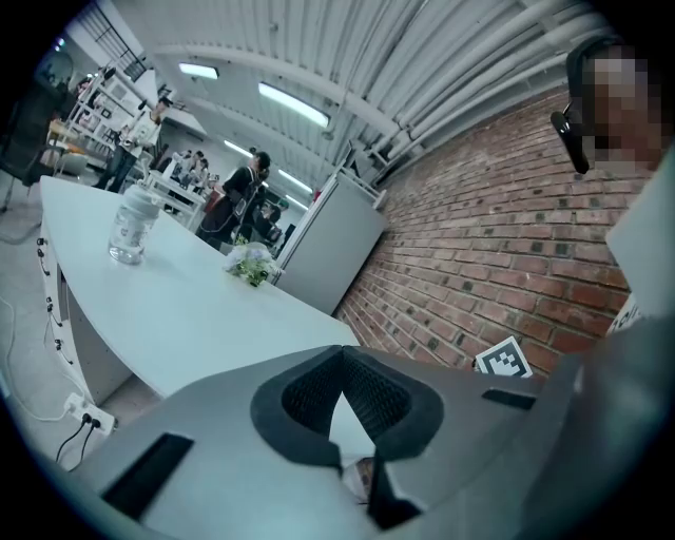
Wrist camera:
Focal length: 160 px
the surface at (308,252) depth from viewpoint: 1.116 metres
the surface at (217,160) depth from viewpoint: 3.584 metres
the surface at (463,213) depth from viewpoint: 0.650 metres
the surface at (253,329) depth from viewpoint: 0.333 metres
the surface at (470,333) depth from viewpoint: 0.390 metres
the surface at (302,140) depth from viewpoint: 2.912 metres
